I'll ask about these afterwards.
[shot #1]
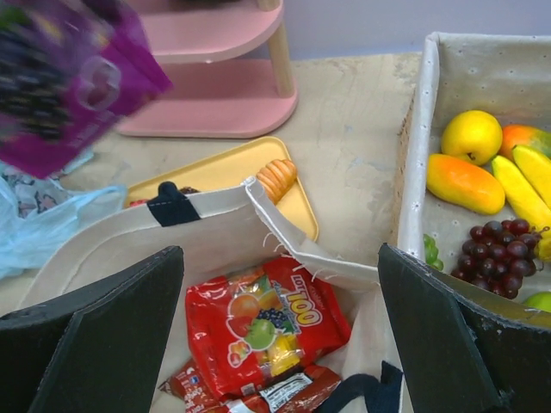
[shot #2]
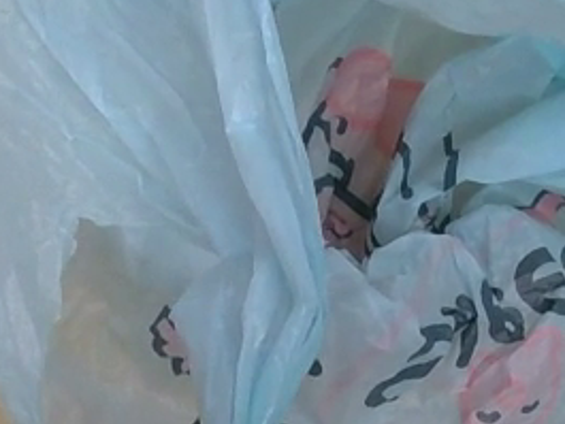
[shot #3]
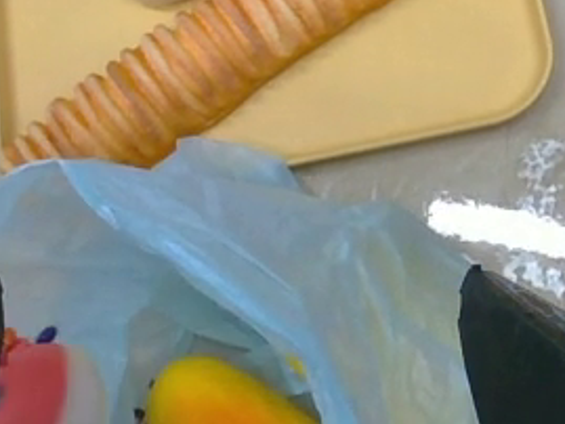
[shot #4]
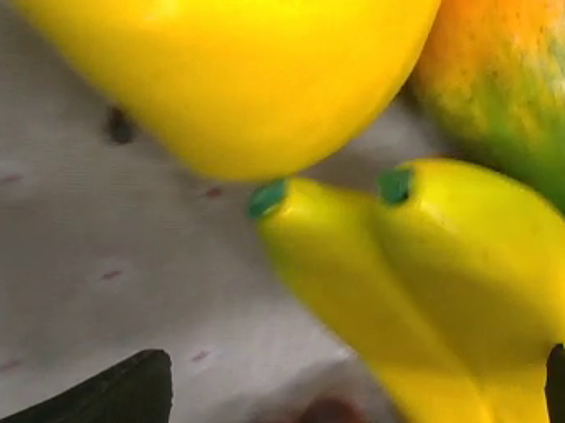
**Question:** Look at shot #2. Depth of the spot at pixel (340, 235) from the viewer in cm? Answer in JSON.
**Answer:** {"result_cm": 26.2}

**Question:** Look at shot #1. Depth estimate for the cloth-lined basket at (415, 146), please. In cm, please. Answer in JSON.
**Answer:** {"result_cm": 34.6}

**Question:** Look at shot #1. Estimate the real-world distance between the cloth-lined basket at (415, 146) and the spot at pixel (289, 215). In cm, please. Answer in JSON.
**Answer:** {"result_cm": 23.1}

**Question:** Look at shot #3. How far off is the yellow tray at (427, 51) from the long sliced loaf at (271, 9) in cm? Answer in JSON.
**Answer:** {"result_cm": 8.2}

